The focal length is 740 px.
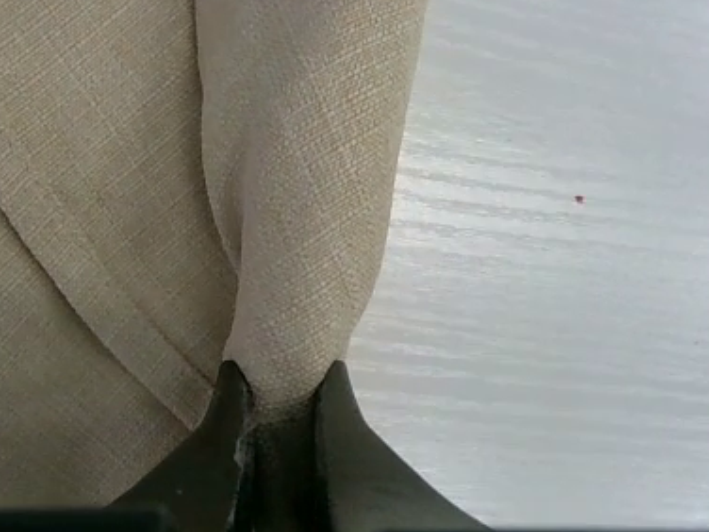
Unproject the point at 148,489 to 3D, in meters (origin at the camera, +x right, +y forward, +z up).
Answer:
(-0.024, 0.084, -0.026)

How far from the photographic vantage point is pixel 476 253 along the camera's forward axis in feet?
0.577

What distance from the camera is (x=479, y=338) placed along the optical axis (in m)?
0.176

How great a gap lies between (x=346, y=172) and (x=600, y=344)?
84mm

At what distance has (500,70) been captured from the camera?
0.179 meters

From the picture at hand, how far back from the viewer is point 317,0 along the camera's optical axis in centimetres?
14.1

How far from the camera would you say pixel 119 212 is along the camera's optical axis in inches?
6.03

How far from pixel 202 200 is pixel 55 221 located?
3.1 cm

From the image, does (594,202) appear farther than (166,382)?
Yes

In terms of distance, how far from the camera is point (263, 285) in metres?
0.136

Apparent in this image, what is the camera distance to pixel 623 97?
18.7cm

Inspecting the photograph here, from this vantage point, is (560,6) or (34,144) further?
(560,6)

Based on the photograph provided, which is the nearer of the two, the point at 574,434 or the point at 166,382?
the point at 166,382

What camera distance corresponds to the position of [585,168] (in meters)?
0.184

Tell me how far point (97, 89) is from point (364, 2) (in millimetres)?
59

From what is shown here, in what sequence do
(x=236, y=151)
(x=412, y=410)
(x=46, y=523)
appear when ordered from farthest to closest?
(x=412, y=410) > (x=236, y=151) > (x=46, y=523)

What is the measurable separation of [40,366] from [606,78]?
0.148 metres

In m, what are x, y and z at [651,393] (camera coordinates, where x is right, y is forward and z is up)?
(0.073, 0.186, -0.031)

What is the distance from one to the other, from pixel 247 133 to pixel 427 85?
0.163 feet

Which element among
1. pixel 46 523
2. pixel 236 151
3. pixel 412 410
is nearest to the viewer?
pixel 46 523

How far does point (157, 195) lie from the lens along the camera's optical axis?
0.510 ft

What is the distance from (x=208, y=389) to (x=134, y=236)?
36 mm

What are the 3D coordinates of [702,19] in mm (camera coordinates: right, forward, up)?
(87, 193, 62)
